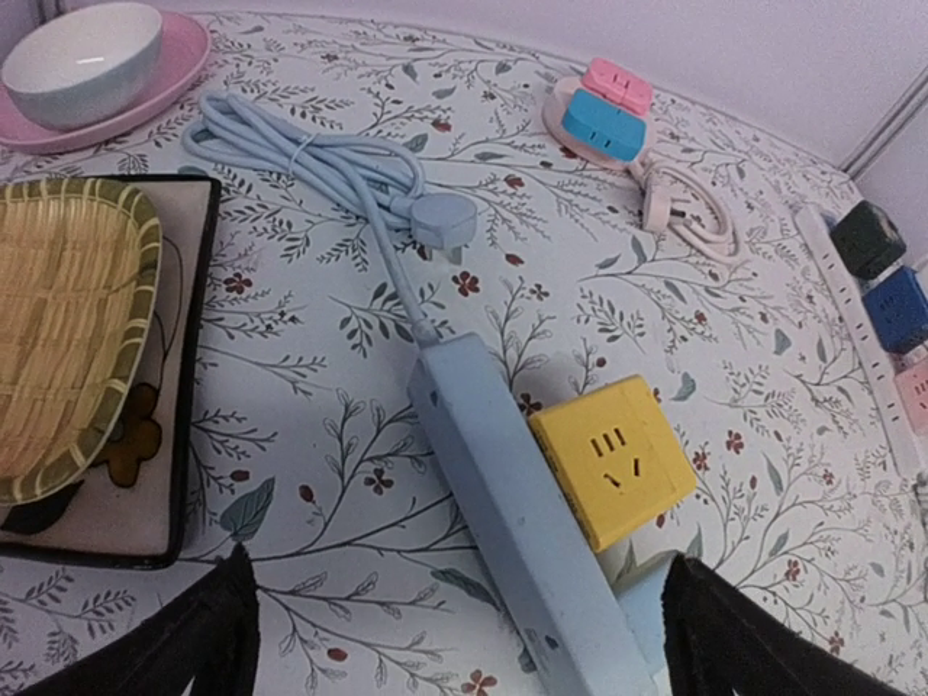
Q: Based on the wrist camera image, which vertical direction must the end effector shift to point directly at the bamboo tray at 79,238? Shift up.
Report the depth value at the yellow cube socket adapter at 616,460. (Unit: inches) I'd say 7.2 inches.
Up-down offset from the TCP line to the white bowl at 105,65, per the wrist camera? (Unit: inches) Nudge it 5.7 inches up.
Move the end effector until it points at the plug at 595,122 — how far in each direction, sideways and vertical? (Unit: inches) 3.9 inches to the right and 3.6 inches up to line up with the plug at 595,122.
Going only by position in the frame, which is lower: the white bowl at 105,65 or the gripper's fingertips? The gripper's fingertips are lower in the frame.
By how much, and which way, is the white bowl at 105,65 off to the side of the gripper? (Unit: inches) Close to 8.4 inches to the left.
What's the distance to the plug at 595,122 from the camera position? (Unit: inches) Roughly 13.2 inches from the viewpoint.
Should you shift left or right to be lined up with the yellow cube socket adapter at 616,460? Right!
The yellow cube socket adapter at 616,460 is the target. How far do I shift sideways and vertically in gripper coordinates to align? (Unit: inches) The alignment correction needed for the yellow cube socket adapter at 616,460 in the gripper frame is 2.4 inches to the right and 1.3 inches down.
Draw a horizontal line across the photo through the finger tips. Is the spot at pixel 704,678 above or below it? In the photo, the spot at pixel 704,678 is below the finger tips.
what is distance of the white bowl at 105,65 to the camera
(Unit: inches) About 8.3 inches.
